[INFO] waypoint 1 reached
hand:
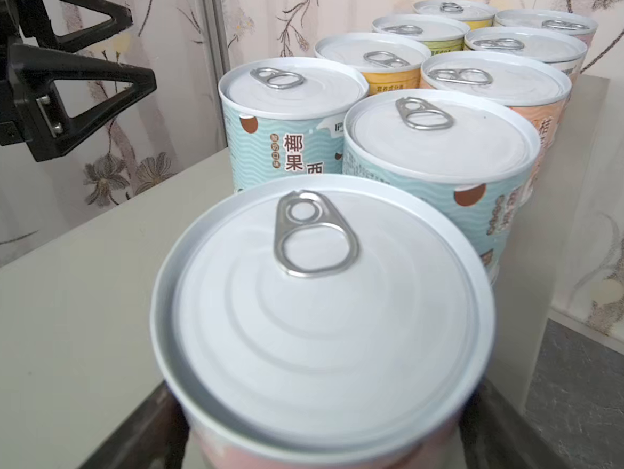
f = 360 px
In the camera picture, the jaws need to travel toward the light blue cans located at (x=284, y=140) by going up.
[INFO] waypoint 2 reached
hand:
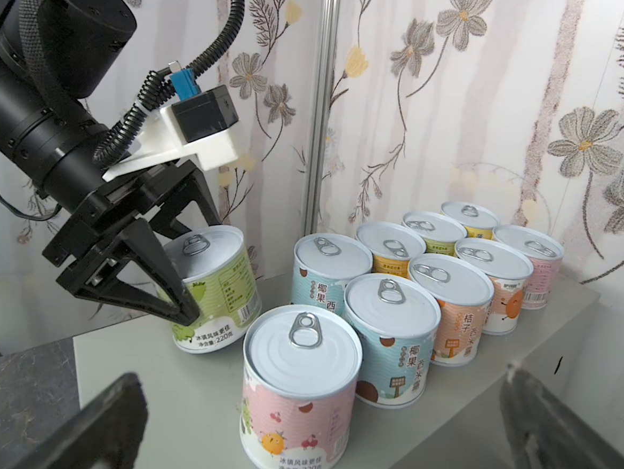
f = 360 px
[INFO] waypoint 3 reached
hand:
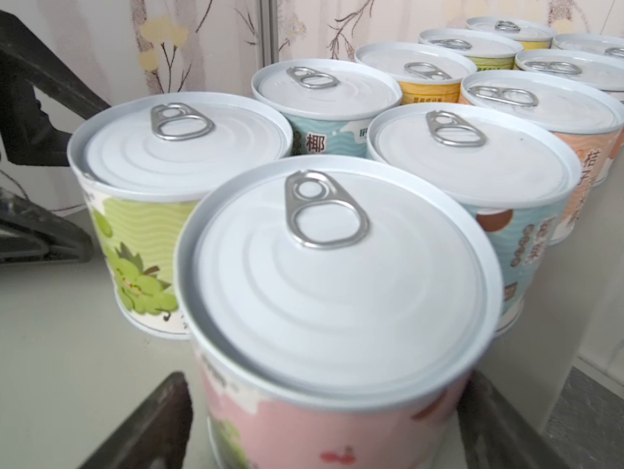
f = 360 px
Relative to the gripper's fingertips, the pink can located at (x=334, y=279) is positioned zero centimetres to the right, three centimetres up and zero centimetres forward.
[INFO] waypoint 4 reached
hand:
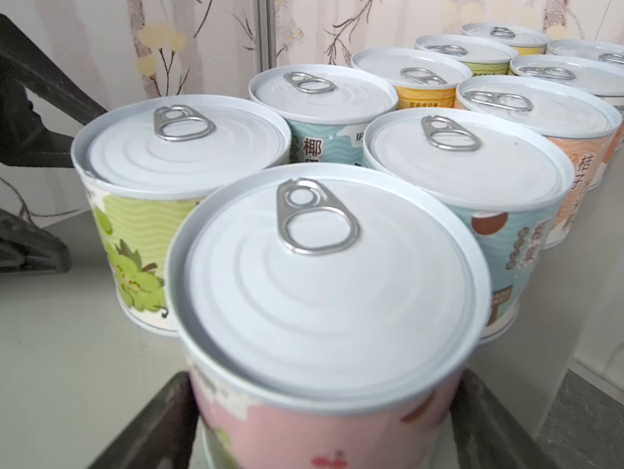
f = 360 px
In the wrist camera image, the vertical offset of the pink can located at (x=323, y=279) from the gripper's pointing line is three centimetres up.
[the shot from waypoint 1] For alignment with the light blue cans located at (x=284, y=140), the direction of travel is left.
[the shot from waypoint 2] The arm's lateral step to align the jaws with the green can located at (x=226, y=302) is seven centimetres to the left.
